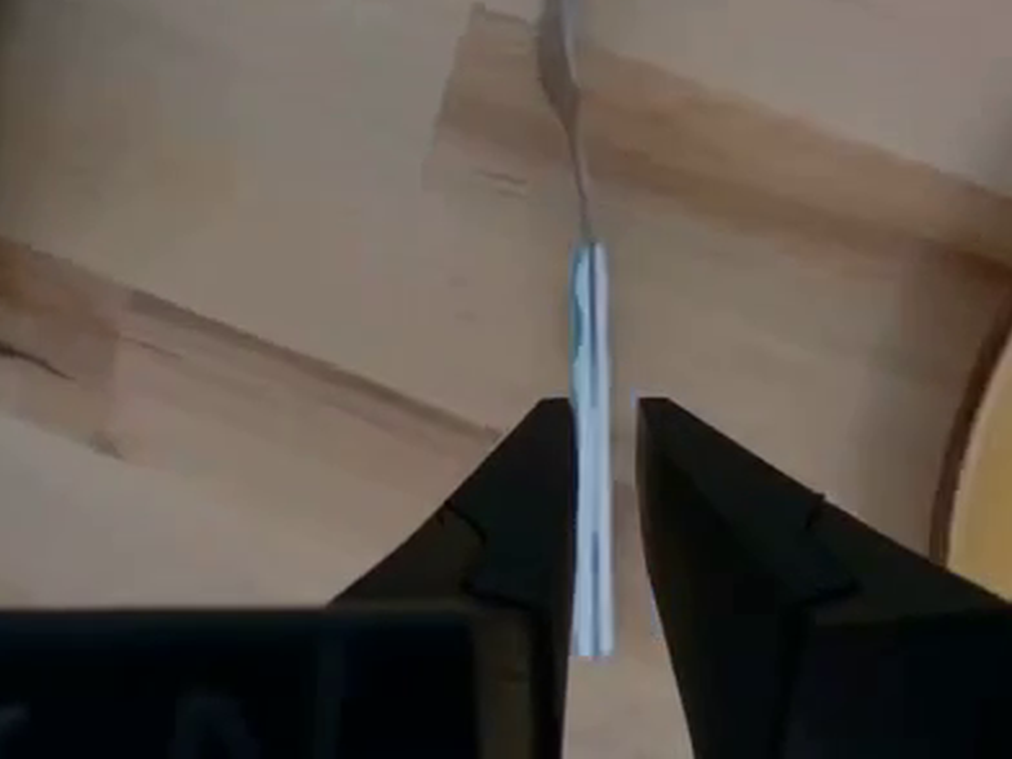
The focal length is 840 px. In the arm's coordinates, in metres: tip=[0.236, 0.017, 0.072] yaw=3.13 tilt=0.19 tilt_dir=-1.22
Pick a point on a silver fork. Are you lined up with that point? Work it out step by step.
Silver fork: at (587, 321)
Spot straight below the gripper: (602, 317)
Error right in the image ≈ -0.004 m
Error up in the image ≈ -0.001 m
Image right, in the arm's axes = (cos(yaw), sin(yaw)) = (cos(3.13), sin(3.13)) = (-1.000, 0.012)
Image up, in the arm's axes = (-sin(yaw), cos(yaw)) = (-0.012, -1.000)
Move = error right · image right + error up · image up = -0.004 · (-1.000, 0.012) + (-0.001) · (-0.012, -1.000) = (0.004, 0.001) m
Goal = tip + move = (0.236, 0.017) + (0.004, 0.001) = (0.240, 0.018) m
Length of the move = √(0.004² + 0.001²) = 0.004 m
Lined up (within 0.02 m)? 0.004 < 0.02, so yes
